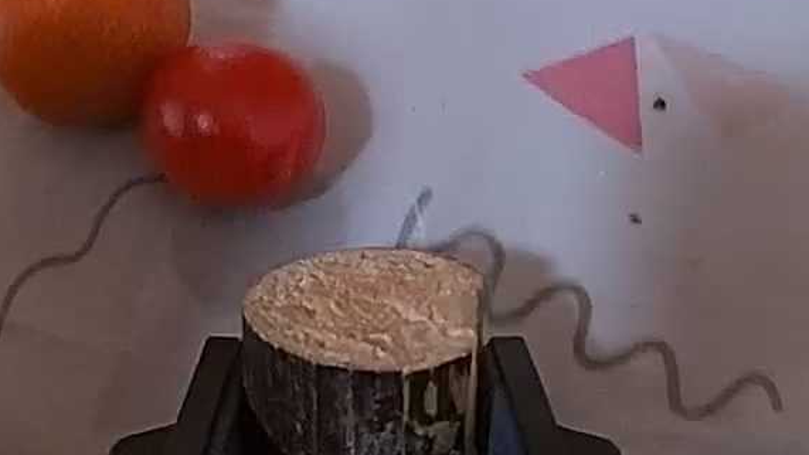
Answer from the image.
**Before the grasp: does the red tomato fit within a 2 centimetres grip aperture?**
no

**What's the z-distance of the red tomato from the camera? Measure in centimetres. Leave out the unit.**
13.6

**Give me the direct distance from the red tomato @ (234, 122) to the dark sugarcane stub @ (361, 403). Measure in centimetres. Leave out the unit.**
5.3

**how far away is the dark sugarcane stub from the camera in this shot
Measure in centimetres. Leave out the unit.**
9.9

